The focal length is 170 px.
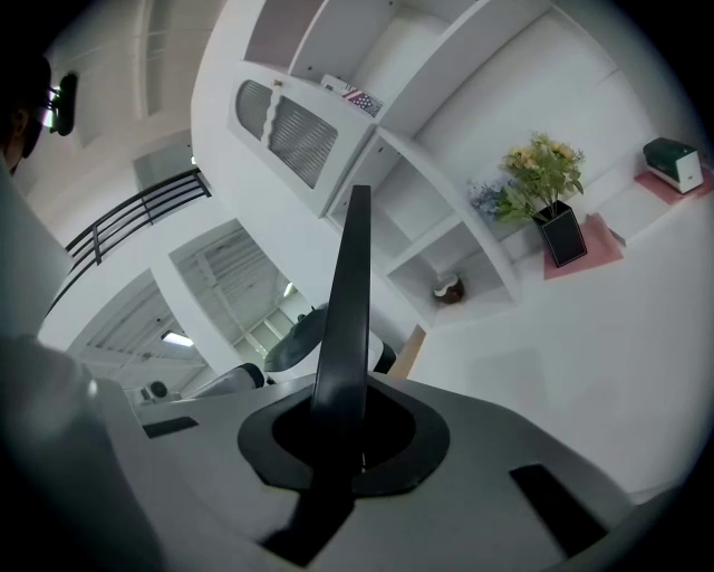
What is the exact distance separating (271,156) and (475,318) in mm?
796

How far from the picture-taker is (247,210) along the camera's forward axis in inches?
52.08

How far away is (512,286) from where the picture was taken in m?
0.298

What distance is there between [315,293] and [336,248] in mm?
574

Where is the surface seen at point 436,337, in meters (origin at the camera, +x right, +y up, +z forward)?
(0.248, -0.159, 0.475)

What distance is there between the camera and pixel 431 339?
491 mm

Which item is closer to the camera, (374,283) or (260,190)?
(374,283)

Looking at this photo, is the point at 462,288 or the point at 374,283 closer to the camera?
the point at 462,288

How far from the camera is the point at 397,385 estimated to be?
87mm

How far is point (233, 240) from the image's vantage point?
2.059 meters

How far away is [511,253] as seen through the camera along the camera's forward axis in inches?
16.89

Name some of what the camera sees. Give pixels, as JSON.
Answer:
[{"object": "potted plant", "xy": [540, 184]}]

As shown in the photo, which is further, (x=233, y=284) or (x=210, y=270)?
(x=233, y=284)

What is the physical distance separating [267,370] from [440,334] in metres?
0.800

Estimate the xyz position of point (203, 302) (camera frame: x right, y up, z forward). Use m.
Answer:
(-2.595, -0.278, 2.308)

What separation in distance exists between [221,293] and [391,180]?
3.285m

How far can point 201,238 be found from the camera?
51.70 inches

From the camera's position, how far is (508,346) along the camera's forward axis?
0.262 metres
